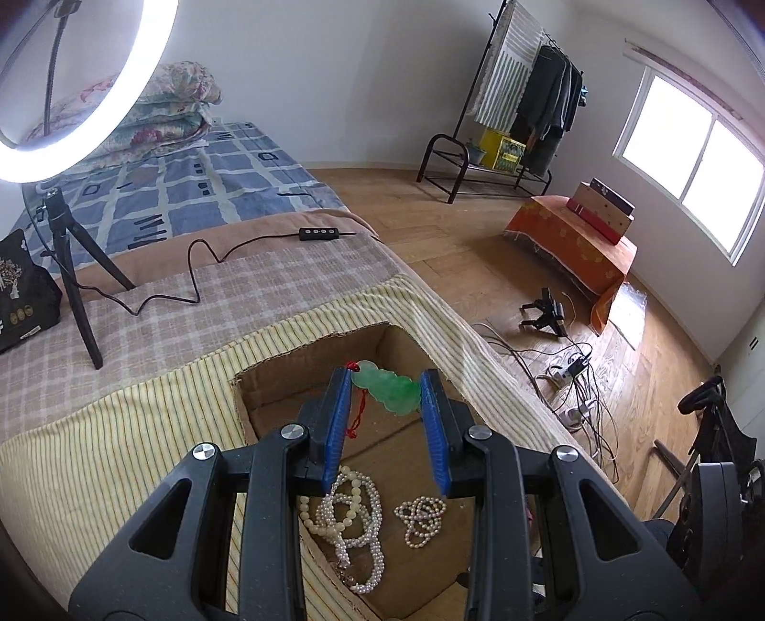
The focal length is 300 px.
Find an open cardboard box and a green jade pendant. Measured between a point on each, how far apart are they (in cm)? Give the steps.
Open cardboard box: at (268, 382), depth ≈ 23.6 cm
Green jade pendant: at (386, 390), depth ≈ 11.8 cm
Difference across the image ≈ 10.7 cm
Depth difference = 23.6 − 11.8 = 11.8 cm
Total distance = √(difference across the image² + depth difference²) = √(10.7² + 11.8²) = 15.9 cm
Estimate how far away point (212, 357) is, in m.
0.272
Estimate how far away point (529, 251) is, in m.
1.505
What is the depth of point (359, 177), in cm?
164.0
